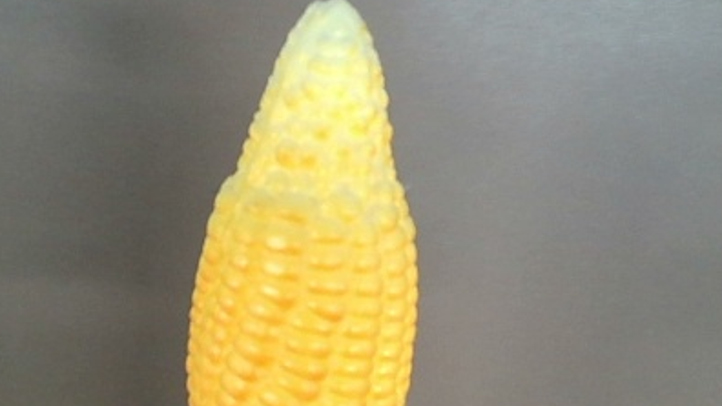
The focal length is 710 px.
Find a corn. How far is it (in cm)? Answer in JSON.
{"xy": [307, 279], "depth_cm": 11.9}
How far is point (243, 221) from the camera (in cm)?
12.3
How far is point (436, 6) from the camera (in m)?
0.276
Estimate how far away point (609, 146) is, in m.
0.291
